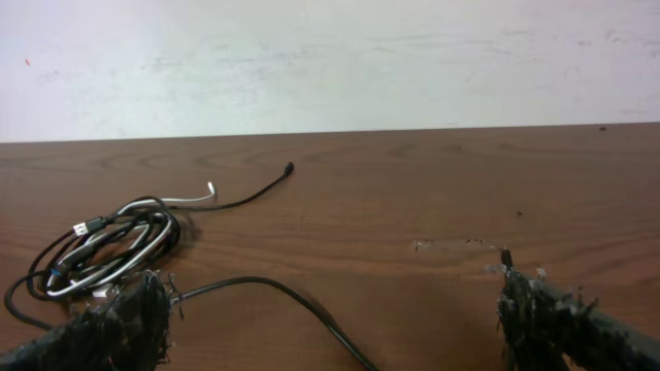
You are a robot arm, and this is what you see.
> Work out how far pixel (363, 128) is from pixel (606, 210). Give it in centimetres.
approx 35.2 centimetres
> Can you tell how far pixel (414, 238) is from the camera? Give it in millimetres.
355 millimetres or so.
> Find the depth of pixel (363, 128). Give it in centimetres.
About 58.4 centimetres.
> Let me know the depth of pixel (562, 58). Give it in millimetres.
Somewhere near 490 millimetres.
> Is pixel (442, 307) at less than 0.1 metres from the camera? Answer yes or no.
no
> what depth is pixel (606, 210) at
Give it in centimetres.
Close to 36.4 centimetres.
